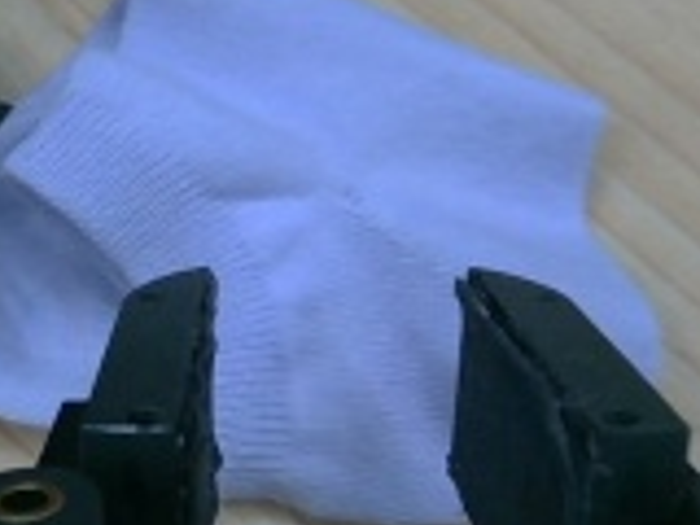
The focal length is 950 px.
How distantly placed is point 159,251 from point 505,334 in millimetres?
64

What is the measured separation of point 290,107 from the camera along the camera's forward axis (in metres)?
0.15

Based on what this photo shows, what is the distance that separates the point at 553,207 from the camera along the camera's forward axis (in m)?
0.16

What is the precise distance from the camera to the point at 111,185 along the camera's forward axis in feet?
0.45

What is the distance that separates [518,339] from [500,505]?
0.052 feet

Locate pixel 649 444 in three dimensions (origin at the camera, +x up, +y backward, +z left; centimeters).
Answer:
(-1.4, -7.4, -2.2)

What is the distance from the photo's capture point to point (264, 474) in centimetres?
13.3

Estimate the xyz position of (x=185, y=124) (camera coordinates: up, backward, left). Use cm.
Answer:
(2.1, -14.3, 2.5)

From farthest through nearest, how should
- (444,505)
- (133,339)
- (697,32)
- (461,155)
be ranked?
(697,32) → (461,155) → (444,505) → (133,339)

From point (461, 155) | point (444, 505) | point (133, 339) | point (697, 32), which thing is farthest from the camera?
point (697, 32)

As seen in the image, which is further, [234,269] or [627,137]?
[627,137]

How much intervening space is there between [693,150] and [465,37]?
0.05 metres

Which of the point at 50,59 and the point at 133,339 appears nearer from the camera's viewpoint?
the point at 133,339

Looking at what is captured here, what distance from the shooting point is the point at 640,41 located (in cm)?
18.3

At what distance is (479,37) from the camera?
0.604 ft

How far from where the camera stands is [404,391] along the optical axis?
0.14m

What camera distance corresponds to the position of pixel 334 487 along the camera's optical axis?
0.437 ft

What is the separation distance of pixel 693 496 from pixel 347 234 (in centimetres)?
8.1

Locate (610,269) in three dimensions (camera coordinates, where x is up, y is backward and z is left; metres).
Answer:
(-0.001, -0.151, -0.040)

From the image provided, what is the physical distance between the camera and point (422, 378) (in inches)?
5.56

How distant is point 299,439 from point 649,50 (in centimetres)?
10.0

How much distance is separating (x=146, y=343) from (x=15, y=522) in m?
0.02
